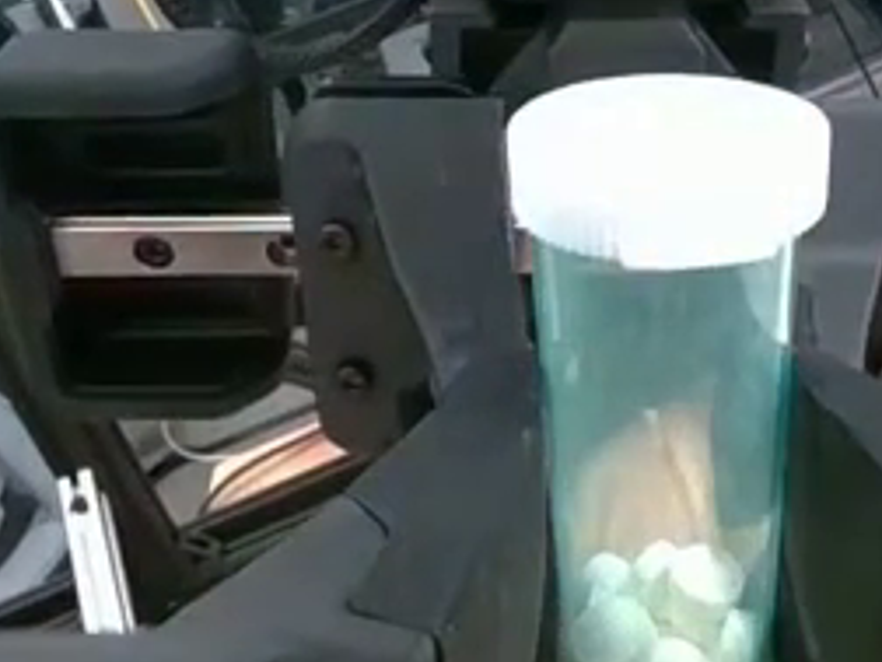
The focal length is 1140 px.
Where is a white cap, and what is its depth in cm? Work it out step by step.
Pixel: (666, 162)
Edges: (512, 171), (827, 171)
Apparent size = 827 - 512 = 315 px
Real size ~ 2.6 cm
Depth = focal length * real size / apparent size = 1140 * 2.6 / 315 = 9.4 cm
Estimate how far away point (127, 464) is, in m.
0.646
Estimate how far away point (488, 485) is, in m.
0.075
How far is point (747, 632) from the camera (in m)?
0.103
